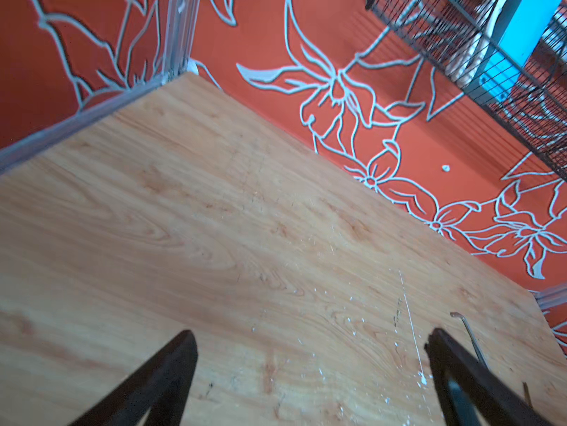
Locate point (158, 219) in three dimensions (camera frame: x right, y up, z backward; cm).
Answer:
(-14.9, -0.7, -31.1)

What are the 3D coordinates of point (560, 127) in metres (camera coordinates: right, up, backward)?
(0.519, 0.150, -0.383)

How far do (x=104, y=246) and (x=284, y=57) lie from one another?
0.427 metres

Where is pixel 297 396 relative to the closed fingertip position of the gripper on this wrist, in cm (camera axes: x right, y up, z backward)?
(0.6, -13.8, -17.0)

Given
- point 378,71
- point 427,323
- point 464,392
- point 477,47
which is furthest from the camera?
point 378,71

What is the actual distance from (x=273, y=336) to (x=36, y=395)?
0.190 meters

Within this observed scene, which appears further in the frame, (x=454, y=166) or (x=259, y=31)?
(x=454, y=166)

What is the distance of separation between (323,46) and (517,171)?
501 mm

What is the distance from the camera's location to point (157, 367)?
0.079 metres

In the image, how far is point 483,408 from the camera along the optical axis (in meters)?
0.061

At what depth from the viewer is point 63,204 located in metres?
0.279

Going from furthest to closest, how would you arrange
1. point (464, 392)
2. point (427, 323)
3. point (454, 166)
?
point (454, 166) → point (427, 323) → point (464, 392)

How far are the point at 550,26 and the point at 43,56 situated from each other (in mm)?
680

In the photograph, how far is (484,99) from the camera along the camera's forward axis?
0.980 ft

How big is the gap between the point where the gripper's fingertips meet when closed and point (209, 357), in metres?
0.199

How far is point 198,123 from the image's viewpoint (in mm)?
435

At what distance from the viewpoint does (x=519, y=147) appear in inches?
17.74

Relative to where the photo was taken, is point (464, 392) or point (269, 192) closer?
point (464, 392)

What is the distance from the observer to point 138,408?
0.071 metres

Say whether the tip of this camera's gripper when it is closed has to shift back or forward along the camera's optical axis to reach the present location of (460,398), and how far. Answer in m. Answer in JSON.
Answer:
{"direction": "back", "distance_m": 0.020}

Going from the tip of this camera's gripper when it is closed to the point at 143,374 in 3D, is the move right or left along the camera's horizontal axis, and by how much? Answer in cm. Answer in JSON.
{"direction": "left", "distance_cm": 5.0}

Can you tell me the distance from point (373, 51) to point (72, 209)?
504mm

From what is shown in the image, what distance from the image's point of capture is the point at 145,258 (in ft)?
0.924

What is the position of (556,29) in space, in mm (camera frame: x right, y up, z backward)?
(409, 257, -302)

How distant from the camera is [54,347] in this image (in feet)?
0.719

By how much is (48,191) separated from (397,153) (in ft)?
1.911
